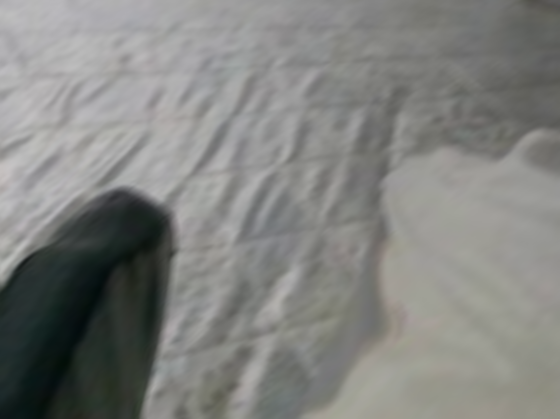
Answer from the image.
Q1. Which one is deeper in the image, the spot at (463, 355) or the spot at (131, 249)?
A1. the spot at (463, 355)

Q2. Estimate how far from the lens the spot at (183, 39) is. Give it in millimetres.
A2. 927 millimeters

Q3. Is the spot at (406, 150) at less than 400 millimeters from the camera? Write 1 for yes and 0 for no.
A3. 0

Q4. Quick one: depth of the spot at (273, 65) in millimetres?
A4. 924 millimeters

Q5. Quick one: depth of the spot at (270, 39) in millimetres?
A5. 978 millimeters

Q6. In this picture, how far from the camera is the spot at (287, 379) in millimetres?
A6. 551 millimeters

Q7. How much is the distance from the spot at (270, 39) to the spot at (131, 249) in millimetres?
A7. 927 millimeters

